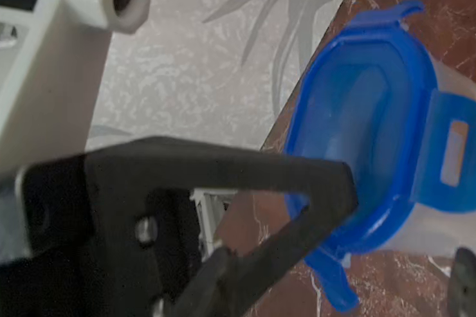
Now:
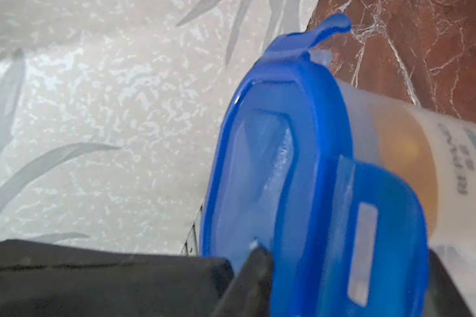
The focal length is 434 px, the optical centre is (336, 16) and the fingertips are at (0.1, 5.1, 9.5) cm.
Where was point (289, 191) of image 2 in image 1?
[383, 116]
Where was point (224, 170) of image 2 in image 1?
[307, 112]
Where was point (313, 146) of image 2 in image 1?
[408, 82]
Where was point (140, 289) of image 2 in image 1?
[293, 167]
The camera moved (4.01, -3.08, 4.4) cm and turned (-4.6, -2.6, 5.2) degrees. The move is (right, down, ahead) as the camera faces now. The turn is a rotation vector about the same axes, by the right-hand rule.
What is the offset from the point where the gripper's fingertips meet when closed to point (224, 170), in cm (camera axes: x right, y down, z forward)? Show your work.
Same point in image 1: (307, 112)
Lens distortion: small
Without the rotation = (307, 112) rotated by (4.6, 2.6, -5.2) degrees = (334, 77)
Parallax in x = 334 − 224 = 110 px
Pixels from centre = 334 − 336 = -2 px
Depth = (focal length × move right − pixels from centre × move ahead) ÷ parallax = (434 × 4.01 − (-2) × 4.4) ÷ 110 = (1740.34 − (-8.8)) ÷ 110 = 1749.14 ÷ 110 = 15.9 cm
Right of the camera ≈ -4.1 cm
Down from the camera ≈ 5.2 cm
From the fingertips = (right, down, depth) − fingertips = (-4.1, 5.2, 15.9) − (0.1, 5.1, 9.5) = (-4.2, 0.1, 6.4) cm
Is that point where the fingertips would close? no
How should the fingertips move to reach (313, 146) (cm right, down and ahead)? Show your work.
Same point in image 1: (408, 82)
Lens distortion: small
Without the rotation = (408, 82) rotated by (4.6, 2.6, -5.2) degrees = (432, 40)
Parallax in x = 432 − 313 = 119 px
Pixels from centre = 432 − 336 = 96 px
Depth = (focal length × move right − pixels from centre × move ahead) ÷ parallax = (434 × 4.01 − 96 × 4.4) ÷ 119 = (1740.34 − 422.4) ÷ 119 = 1317.94 ÷ 119 = 11.1 cm
Right of the camera ≈ -0.6 cm
Down from the camera ≈ 3.1 cm
From the fingertips = (right, down, depth) − fingertips = (-0.6, 3.1, 11.1) − (0.1, 5.1, 9.5) = (-0.7, -2.0, 1.6) cm
Is that point where the fingertips would close? no
